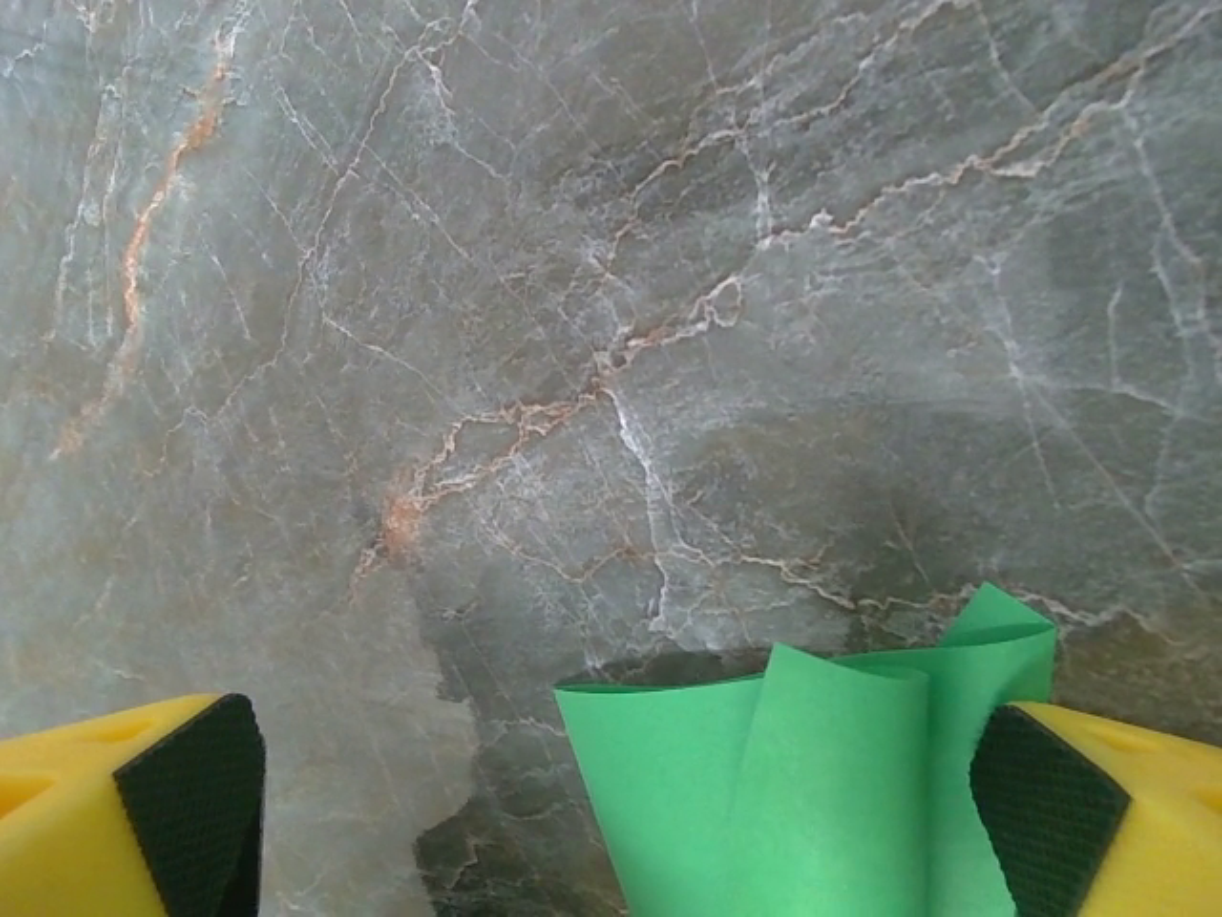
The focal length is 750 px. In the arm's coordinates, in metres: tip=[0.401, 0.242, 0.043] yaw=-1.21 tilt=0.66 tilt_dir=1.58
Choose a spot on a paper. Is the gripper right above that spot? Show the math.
Paper: at (804, 784)
Going straight down, the gripper lands at: (722, 649)
Offset right in the picture ≈ 0.017 m
Offset up in the picture ≈ -0.012 m
Picture right, in the arm's axes = (cos(yaw), sin(yaw)) = (cos(-1.21), sin(-1.21)) = (0.353, -0.936)
Picture up, in the arm's axes = (-sin(yaw), cos(yaw)) = (0.936, 0.353)
Move = offset right * picture right + offset up * picture up = 0.017 * (0.353, -0.936) + (-0.012) * (0.936, 0.353) = (-0.005, -0.020) m
Goal = tip + move = (0.401, 0.242) + (-0.005, -0.020) = (0.396, 0.222) m
Distance to move = sqrt((-0.005)^2 + (-0.020)^2) = 0.021 m
Lined up (within 0.02 m)? 0.021 >= 0.02, so no
